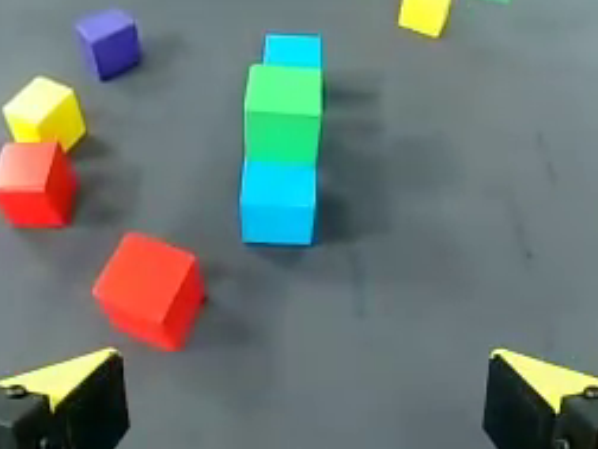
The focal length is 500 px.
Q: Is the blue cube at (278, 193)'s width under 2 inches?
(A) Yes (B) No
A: A
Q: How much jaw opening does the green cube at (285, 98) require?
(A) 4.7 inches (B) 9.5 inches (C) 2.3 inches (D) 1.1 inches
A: D
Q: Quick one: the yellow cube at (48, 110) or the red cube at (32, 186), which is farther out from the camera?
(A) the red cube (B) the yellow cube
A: B
